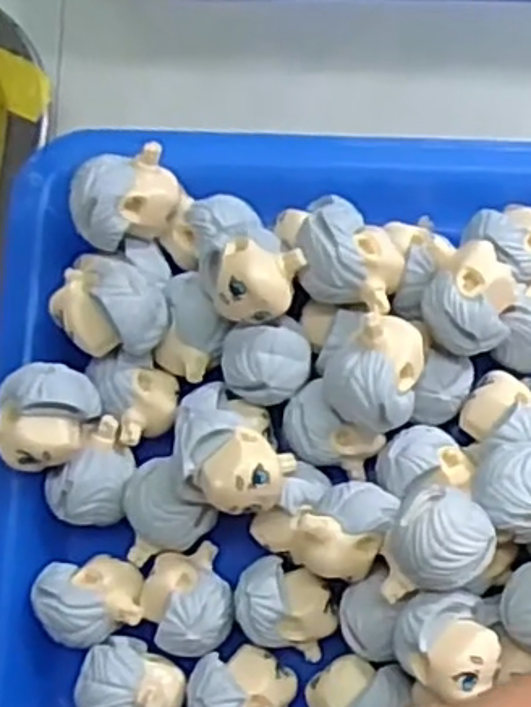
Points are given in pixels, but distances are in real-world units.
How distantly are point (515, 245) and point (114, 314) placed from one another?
10.4cm

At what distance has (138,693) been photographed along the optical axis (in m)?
0.229

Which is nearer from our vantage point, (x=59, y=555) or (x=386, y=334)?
(x=386, y=334)

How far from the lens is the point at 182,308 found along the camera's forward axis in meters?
0.251

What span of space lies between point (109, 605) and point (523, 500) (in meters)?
0.112

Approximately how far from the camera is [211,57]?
298 mm

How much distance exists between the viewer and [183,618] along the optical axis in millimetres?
231

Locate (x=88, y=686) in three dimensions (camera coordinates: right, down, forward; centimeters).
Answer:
(-4.5, 8.7, 23.4)

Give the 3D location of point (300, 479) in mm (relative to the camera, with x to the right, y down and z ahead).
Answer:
(9, 33, 235)

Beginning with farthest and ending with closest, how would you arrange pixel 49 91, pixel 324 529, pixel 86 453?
pixel 49 91, pixel 86 453, pixel 324 529

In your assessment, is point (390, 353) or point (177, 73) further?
point (177, 73)

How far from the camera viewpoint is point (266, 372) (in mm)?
238

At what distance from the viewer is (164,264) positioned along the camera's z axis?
0.867 feet

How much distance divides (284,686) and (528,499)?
0.083 m

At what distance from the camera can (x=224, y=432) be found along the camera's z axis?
0.735ft

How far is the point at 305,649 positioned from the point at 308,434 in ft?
0.191

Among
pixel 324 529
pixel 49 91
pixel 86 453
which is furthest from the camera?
pixel 49 91

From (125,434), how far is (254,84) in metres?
0.115

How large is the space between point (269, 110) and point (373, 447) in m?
0.110

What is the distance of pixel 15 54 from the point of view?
0.948 ft

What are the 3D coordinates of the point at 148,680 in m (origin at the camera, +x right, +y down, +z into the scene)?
(-0.030, 0.085, 0.233)

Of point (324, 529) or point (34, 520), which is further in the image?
point (34, 520)

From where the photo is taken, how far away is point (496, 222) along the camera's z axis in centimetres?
24.0
